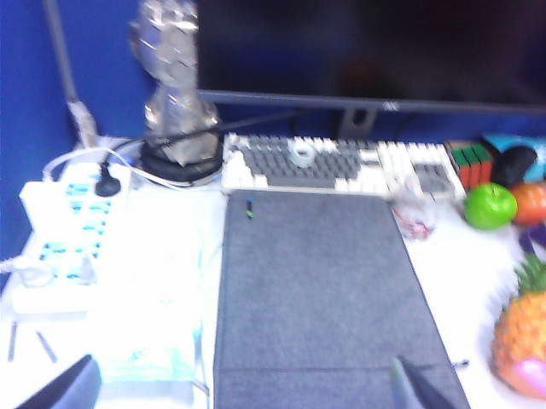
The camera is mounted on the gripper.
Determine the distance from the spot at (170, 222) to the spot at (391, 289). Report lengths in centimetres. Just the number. 34.6
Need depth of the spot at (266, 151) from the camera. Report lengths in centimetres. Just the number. 71.3
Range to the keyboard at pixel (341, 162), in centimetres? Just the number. 71.5
